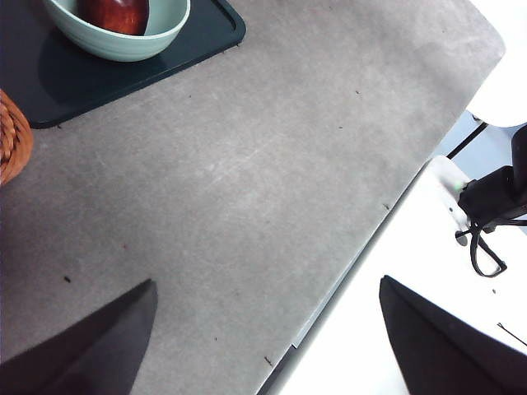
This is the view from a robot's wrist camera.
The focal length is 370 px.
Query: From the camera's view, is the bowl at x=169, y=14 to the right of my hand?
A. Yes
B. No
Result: B. No
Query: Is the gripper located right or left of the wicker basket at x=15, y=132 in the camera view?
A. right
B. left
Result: A. right
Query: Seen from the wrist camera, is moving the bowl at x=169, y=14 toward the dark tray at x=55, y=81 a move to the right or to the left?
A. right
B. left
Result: B. left
